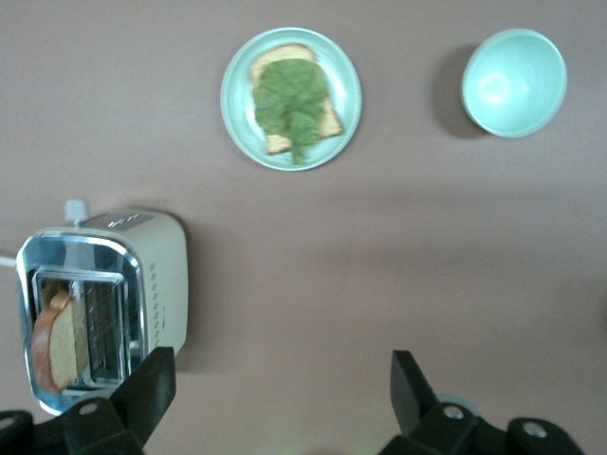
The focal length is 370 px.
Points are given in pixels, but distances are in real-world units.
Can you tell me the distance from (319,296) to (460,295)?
238mm

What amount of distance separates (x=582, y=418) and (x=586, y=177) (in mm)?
437

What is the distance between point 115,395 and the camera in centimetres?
11.7

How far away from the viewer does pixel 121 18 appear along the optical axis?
21.10 inches

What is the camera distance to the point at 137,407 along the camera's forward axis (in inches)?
4.68

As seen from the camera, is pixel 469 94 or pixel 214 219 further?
pixel 214 219

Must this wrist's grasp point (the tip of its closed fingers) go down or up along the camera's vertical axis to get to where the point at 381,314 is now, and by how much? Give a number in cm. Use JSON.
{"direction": "down", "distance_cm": 7.9}

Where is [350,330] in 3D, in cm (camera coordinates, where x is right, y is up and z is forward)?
(7.6, -17.1, 63.5)

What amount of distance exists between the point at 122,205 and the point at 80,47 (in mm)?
241

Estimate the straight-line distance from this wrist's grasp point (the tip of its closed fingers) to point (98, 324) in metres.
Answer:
0.384

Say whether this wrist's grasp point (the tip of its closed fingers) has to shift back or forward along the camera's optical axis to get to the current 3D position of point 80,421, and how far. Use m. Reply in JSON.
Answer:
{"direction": "back", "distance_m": 0.065}

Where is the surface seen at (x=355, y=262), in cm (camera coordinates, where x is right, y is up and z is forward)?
(8.0, -5.0, 60.9)

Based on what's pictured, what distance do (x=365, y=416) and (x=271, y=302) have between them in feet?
0.914

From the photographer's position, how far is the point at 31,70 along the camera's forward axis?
55.3 cm

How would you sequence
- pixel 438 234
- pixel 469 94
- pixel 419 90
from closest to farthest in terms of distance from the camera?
1. pixel 469 94
2. pixel 419 90
3. pixel 438 234

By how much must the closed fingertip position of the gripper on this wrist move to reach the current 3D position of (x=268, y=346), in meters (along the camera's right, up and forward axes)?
(-0.056, -0.139, 0.480)

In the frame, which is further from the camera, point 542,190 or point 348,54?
point 542,190

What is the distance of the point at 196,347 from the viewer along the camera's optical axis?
0.648 metres

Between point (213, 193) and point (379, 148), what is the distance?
271 mm

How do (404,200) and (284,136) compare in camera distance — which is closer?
(284,136)

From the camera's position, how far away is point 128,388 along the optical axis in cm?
11.7

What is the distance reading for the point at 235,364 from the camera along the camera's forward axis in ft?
2.143

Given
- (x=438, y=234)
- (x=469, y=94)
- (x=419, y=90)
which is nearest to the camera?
(x=469, y=94)

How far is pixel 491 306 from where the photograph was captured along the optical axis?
0.621m

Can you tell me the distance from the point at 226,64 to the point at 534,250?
1.874 ft

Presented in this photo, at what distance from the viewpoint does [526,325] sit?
62.8 cm

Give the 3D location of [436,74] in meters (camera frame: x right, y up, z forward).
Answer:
(0.194, 0.235, 0.545)
